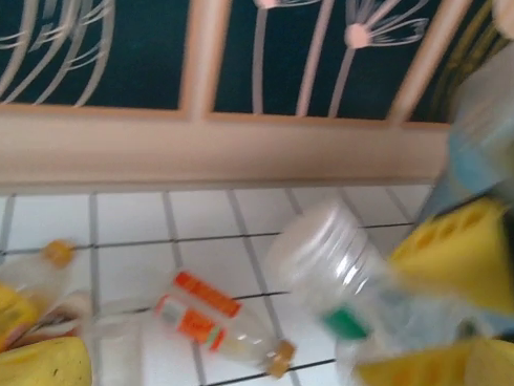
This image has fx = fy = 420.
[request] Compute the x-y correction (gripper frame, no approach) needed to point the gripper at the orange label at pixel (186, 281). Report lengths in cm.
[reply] It's 9.4cm left and 19.5cm down.
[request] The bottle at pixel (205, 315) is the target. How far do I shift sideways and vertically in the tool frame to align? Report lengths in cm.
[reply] The gripper should go 7.0cm left and 21.2cm down.
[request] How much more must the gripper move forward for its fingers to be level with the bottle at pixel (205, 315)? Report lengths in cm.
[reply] Approx. 25.9cm.
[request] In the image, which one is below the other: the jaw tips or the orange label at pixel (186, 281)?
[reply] In the image, the jaw tips are below the orange label at pixel (186, 281).
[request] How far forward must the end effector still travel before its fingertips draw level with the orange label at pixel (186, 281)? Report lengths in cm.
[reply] About 29.2cm along the axis.
